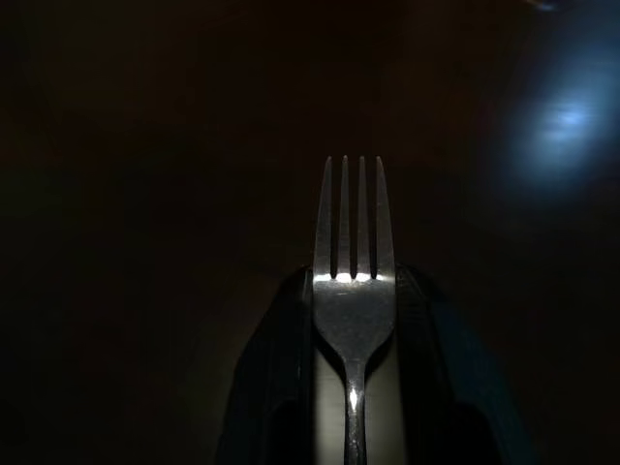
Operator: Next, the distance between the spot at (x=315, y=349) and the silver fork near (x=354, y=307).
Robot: About 1.4 cm, straight-line.
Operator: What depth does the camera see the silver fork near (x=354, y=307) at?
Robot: I'd say 9.7 cm.
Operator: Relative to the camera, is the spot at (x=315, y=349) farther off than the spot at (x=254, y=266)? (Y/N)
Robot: N
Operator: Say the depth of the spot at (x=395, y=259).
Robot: The depth is 11.7 cm.
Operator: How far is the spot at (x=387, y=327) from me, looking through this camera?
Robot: Around 9.4 cm.
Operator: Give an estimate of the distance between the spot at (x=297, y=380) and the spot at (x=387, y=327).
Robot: I'd say 3.3 cm.
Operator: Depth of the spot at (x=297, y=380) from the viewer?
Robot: Maybe 6.9 cm.
